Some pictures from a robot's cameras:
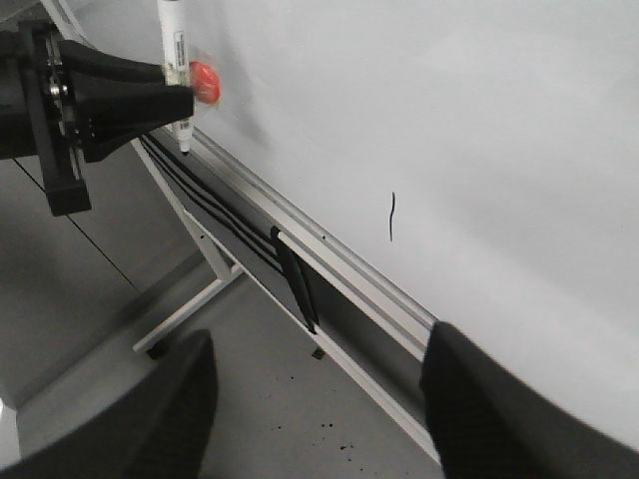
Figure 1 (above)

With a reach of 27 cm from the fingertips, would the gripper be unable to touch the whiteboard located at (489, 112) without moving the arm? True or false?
False

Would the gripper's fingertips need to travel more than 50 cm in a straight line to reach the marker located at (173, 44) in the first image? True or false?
False

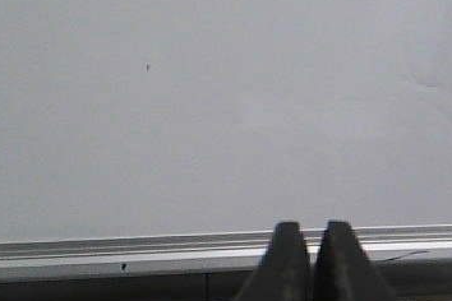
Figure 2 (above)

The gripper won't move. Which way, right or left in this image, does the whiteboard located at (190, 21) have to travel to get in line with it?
right

